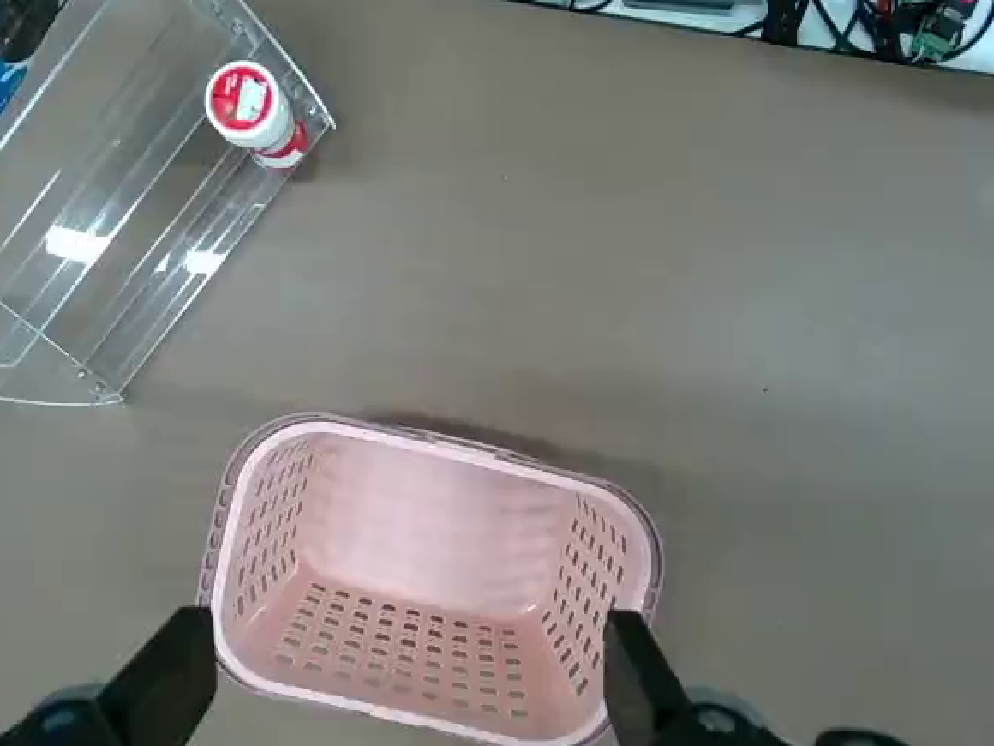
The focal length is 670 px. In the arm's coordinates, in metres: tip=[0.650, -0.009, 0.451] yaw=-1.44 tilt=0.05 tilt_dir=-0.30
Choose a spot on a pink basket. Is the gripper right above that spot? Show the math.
Pink basket: pixel (431, 446)
Spot straight below the gripper: (433, 446)
Offset right in the image ≈ -0.001 m
Offset up in the image ≈ 0.000 m
Image right, in the arm's axes = (cos(yaw), sin(yaw)) = (cos(-1.44), sin(-1.44)) = (0.130, -0.991)
Image up, in the arm's axes = (-sin(yaw), cos(yaw)) = (0.991, 0.130)
Move = offset right × image right + offset up × image up = -0.001 × (0.130, -0.991) + 0.000 × (0.991, 0.130) = (0.000, 0.001) m
Target = tip + move = (0.650, -0.009) + (0.000, 0.001) = (0.650, -0.008) m
Distance to move = √(0.000² + 0.001²) = 0.001 m
Lined up (within 0.02 m)? 0.001 < 0.02, so yes
